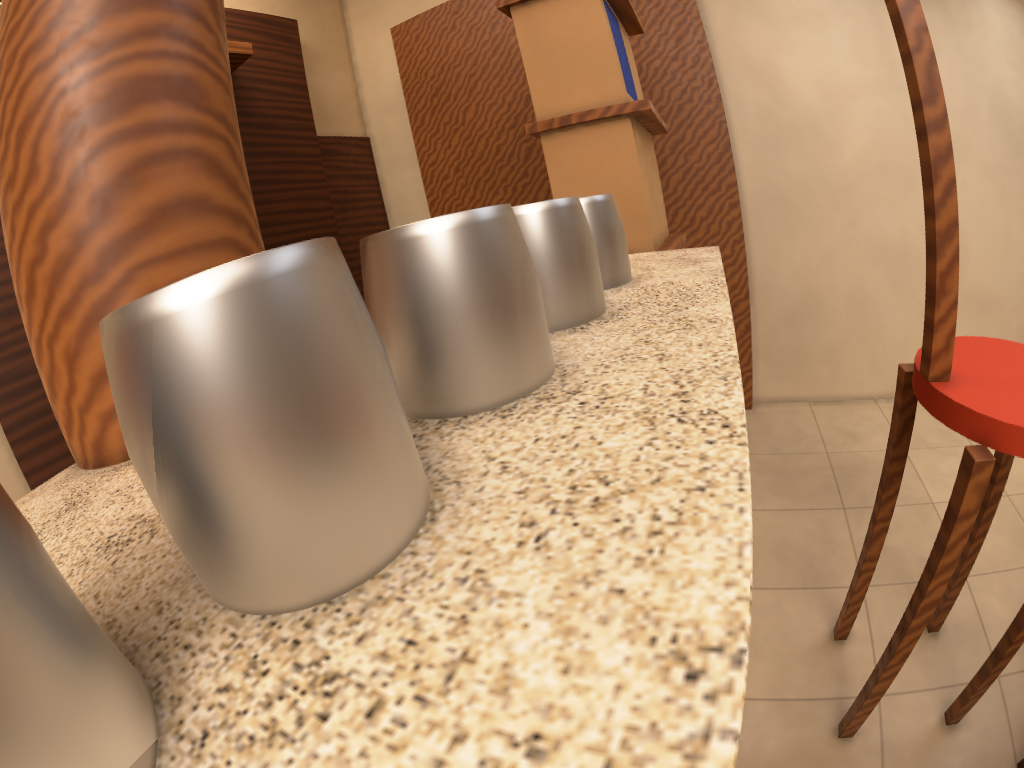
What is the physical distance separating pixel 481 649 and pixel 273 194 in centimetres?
201.2

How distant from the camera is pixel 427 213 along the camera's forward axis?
233.3cm

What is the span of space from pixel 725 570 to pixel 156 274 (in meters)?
0.556

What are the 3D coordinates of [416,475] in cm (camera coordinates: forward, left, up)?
(21.8, 4.7, -4.5)

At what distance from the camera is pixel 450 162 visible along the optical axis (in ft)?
6.855

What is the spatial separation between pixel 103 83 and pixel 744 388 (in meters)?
2.308

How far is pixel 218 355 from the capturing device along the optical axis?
13.7 centimetres

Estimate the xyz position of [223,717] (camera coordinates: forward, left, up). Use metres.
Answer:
(0.112, 0.105, -0.121)

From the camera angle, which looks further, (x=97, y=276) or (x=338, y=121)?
(x=338, y=121)

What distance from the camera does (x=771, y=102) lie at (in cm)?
146.3

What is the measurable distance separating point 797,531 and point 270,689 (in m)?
1.512

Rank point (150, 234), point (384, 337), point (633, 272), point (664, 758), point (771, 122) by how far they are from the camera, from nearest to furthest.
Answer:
1. point (664, 758)
2. point (384, 337)
3. point (150, 234)
4. point (633, 272)
5. point (771, 122)

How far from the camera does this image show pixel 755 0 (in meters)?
1.272

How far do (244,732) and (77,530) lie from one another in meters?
0.320

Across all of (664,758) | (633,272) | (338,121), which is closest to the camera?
(664,758)

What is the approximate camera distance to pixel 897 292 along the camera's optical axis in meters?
1.527

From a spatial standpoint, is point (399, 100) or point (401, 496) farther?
point (399, 100)

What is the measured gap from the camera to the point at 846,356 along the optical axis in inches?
68.80

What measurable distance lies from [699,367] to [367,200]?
2388 mm

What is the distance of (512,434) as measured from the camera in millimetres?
287

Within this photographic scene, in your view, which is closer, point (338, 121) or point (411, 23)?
point (411, 23)

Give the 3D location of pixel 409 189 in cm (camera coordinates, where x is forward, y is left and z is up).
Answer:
(231.4, 56.1, 106.4)

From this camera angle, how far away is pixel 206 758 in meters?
0.094
